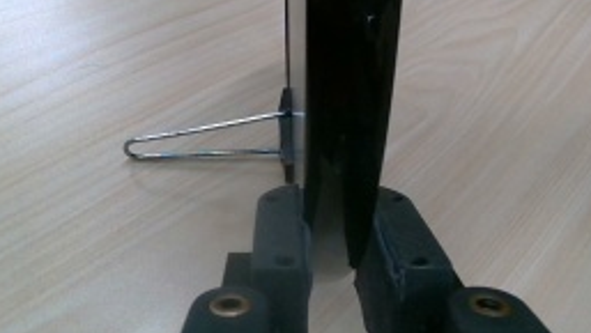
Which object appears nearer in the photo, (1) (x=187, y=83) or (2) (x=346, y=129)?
(2) (x=346, y=129)

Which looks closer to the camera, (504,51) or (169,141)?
(169,141)

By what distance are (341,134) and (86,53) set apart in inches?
8.77

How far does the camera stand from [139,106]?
0.24m

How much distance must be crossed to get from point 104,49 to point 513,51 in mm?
257

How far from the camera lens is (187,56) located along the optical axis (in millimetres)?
273

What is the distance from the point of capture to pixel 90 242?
0.642 ft

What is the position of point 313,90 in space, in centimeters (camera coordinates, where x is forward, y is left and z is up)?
(7.3, -0.3, 1.1)

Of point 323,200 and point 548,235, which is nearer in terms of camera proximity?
point 323,200

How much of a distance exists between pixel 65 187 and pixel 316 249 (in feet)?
0.51

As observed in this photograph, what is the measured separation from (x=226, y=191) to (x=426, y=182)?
100mm

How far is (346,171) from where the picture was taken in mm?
80

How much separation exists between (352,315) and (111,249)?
10.1 cm

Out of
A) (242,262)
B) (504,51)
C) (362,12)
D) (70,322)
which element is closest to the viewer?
(362,12)

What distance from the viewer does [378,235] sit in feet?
0.29

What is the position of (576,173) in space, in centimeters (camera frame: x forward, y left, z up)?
(27.8, -15.4, -0.4)

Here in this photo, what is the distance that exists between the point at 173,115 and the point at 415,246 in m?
0.18

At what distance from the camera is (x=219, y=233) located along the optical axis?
21.0cm

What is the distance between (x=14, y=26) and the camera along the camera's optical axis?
260 millimetres

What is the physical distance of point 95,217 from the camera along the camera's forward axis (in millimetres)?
202

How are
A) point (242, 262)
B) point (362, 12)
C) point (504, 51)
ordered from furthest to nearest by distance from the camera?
point (504, 51) → point (242, 262) → point (362, 12)

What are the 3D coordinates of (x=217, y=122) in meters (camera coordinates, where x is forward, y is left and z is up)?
(0.248, 0.039, 0.021)

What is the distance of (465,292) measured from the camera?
0.07 meters
